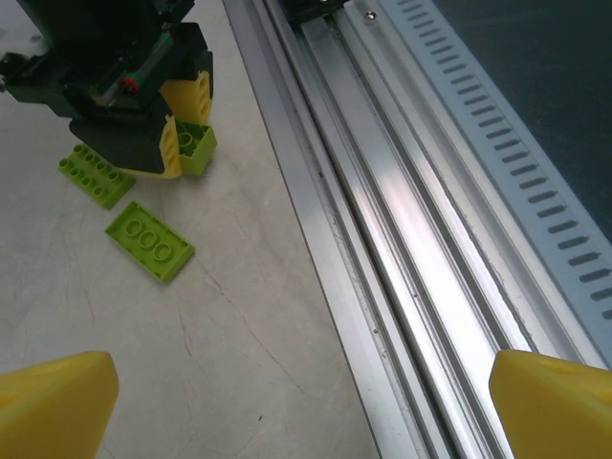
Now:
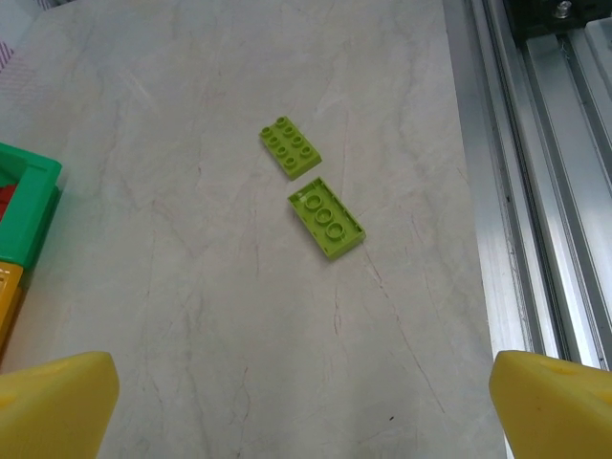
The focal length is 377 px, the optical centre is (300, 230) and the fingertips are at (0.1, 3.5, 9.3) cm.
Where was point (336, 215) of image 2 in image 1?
[160, 235]
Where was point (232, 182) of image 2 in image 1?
[41, 229]
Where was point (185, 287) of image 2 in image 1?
[11, 364]
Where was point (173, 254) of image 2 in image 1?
out of view
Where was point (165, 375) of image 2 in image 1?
out of view
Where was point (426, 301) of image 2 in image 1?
[266, 294]
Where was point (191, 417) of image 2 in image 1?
out of view
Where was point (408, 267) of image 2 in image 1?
[243, 266]
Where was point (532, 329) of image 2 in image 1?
[363, 287]
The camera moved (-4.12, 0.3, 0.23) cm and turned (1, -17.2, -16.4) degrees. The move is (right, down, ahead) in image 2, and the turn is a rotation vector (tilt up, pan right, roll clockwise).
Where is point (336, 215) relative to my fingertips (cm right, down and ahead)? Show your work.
Same point in image 1: (160, 235)
Lens distortion: small
Corrected for the turn = (160, 235) rotated by (-1, 17.2, 16.4) degrees = (281, 219)
Disparity in x = 281 - 336 = -55 px
Pixels from centre = 281 - 300 = -19 px
Depth = (focal length · move right - pixels from centre · move ahead) / disparity = (377 · (-4.12) - (-19) · 0.23) / (-55) = (-1553.24 - (-4.37)) / (-55) = -1548.87 / (-55) = 28.2 cm
Right of the camera = (x - centre x) · depth / focal length = (336 - 300) · 28.2 / 377 = 2.7 cm
Down from the camera = (y - centre y) · depth / focal length = (215 - 230) · 28.2 / 377 = -1.1 cm
Offset = (right, down, depth) - fingertips = (2.7, -1.1, 28.2) - (0.1, 3.5, 9.3) = (2.6, -4.6, 18.9) cm
Would closing now pinch that exact spot? no
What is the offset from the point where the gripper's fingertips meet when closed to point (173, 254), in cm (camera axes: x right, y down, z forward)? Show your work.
Same point in image 1: out of view, so can't triangulate
Depth ≈ 32.3 cm
Right of the camera = (x - centre x) · depth / focal length = (173 - 300) · 32.3 / 377 = -10.9 cm
Down from the camera = (y - centre y) · depth / focal length = (254 - 230) · 32.3 / 377 = 2.1 cm
Offset = (right, down, depth) - fingertips = (-10.9, 2.1, 32.3) - (0.1, 3.5, 9.3) = (-11.0, -1.4, 23.0) cm
Would closing now pinch that exact spot? no
